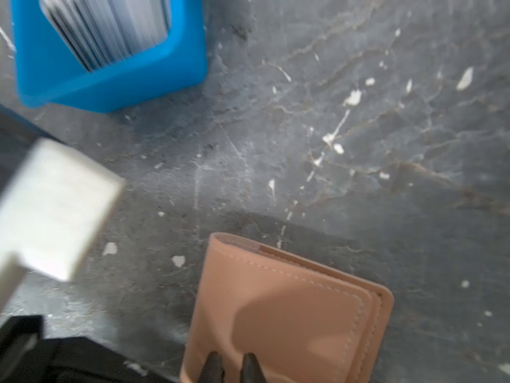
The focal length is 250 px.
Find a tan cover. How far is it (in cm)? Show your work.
Location: (285, 315)
Edges: (193, 313), (370, 375)
Span in the image = sqrt((370 - 193)^2 + (375 - 313)^2) = 188 px
Physical span ≈ 7.9 cm
Distance from the camera = focal length * physical span / span in the image = 250 * 7.9 / 188 = 10.5 cm
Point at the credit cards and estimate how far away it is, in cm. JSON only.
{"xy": [107, 27], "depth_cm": 11.2}
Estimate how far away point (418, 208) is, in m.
0.099
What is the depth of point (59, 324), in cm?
18.1
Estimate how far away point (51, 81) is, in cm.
13.0
